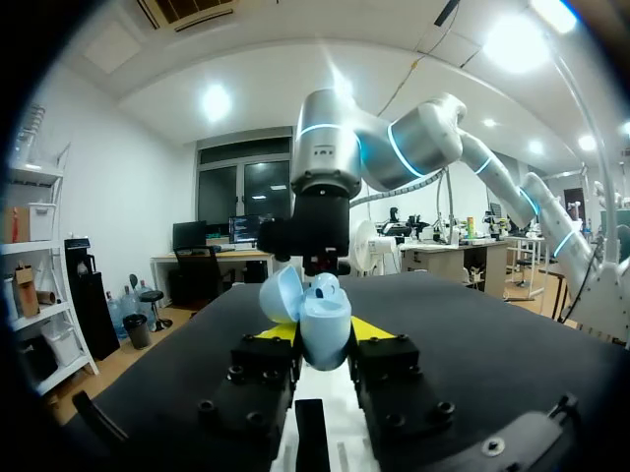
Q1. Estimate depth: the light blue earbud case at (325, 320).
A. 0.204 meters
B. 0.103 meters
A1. B. 0.103 meters

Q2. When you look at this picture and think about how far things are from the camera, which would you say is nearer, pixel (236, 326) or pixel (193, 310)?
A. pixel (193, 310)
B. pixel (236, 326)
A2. B. pixel (236, 326)

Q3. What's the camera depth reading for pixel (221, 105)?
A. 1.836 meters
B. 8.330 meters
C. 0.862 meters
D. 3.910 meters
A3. A. 1.836 meters

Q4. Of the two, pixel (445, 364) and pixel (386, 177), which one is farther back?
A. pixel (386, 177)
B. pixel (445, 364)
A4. A. pixel (386, 177)

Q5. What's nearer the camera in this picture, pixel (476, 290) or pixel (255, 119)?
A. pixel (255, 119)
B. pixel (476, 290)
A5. B. pixel (476, 290)

